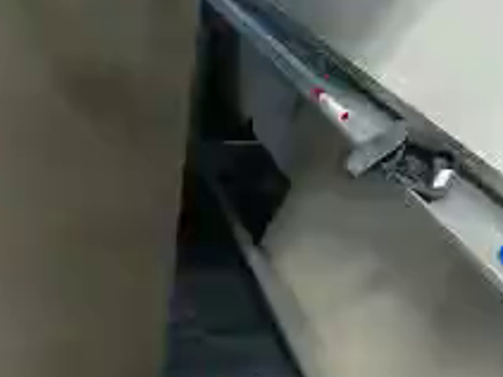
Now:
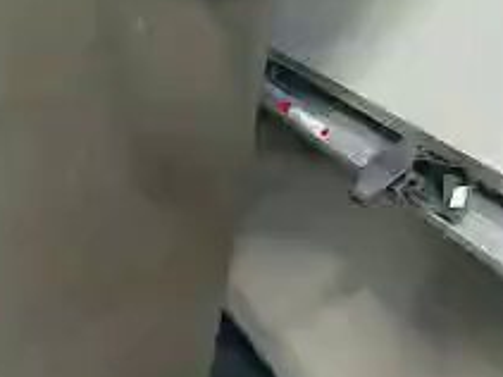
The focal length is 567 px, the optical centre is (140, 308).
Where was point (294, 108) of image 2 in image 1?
[325, 94]
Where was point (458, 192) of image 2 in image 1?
[443, 174]
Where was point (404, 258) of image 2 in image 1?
[423, 252]
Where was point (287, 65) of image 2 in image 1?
[329, 57]
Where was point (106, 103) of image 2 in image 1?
[21, 21]
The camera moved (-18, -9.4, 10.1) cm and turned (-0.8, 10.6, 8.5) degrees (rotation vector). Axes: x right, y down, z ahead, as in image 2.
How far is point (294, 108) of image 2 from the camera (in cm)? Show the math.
Match in image 1: (325, 94)
Lens distortion: small
With the camera's turn undone = (325, 94) rotated by (0.8, -10.6, -8.5) degrees = (183, 76)
Shift in x = 183 − 294 = -111 px
Pixels from centre = 183 − 140 = 43 px
Depth = (focal length × move right − pixels from centre × move ahead) / shift = (567 × (-18) − 43 × 10.1) / (-111) = (-10206 − 434.3) / (-111) = -10640.3 / (-111) = 95.9 cm
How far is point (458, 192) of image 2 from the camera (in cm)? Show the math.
Match in image 1: (443, 174)
Lens distortion: small
With the camera's turn undone = (443, 174) rotated by (0.8, -10.6, -8.5) degrees = (299, 143)
Shift in x = 299 − 458 = -159 px
Pixels from centre = 299 − 140 = 159 px
Depth = (focal length × move right − pixels from centre × move ahead) / shift = (567 × (-18) − 159 × 10.1) / (-159) = (-10206 − 1605.9) / (-159) = -11811.9 / (-159) = 74.3 cm
